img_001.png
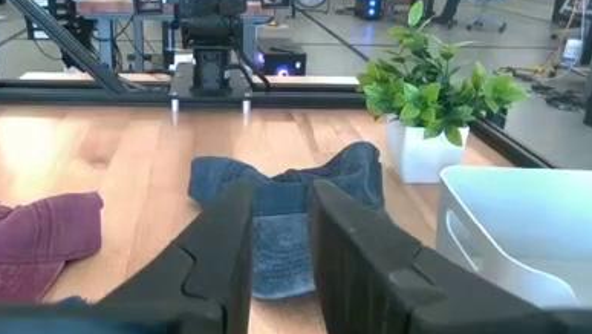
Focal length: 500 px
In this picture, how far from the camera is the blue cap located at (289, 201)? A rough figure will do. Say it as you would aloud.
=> forty-one centimetres
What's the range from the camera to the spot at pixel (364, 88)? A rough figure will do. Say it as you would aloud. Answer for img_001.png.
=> fifty-two centimetres
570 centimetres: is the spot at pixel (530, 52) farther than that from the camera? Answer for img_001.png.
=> no
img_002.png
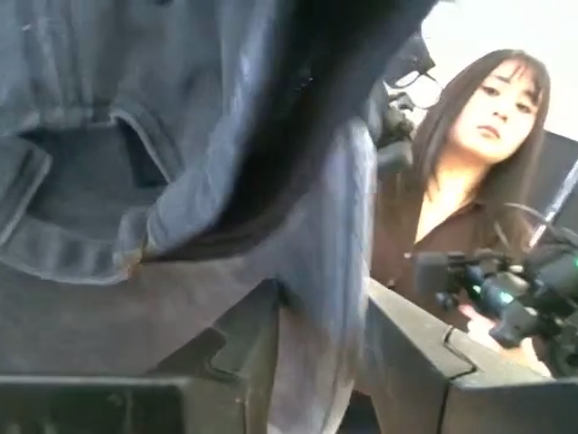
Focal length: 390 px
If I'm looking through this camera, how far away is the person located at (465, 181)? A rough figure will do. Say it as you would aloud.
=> sixty-seven centimetres
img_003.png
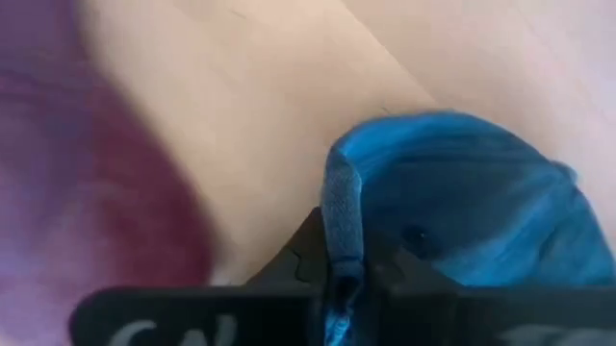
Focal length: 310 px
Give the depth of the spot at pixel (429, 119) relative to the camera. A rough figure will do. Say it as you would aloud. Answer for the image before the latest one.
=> sixty-nine centimetres
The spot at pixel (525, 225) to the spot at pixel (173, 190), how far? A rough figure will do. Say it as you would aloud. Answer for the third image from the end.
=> thirty-two centimetres
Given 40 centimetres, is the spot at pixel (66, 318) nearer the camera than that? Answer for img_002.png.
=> yes
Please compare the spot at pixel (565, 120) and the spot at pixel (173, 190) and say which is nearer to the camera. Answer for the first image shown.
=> the spot at pixel (173, 190)
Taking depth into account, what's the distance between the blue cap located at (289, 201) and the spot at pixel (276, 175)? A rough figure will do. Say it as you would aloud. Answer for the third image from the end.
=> fourteen centimetres
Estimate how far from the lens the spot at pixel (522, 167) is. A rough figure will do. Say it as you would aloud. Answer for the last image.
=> fourteen centimetres
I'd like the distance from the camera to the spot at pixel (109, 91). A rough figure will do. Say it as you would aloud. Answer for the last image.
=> fifteen centimetres
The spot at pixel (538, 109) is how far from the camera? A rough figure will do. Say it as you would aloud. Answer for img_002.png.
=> sixty-three centimetres
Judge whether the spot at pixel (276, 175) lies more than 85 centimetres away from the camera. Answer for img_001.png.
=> no
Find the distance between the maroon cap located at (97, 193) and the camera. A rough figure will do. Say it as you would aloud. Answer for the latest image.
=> sixteen centimetres
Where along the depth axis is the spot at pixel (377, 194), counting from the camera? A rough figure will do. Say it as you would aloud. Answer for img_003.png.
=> fourteen centimetres
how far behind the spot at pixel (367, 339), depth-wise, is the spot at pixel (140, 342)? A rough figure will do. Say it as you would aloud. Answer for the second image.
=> six centimetres
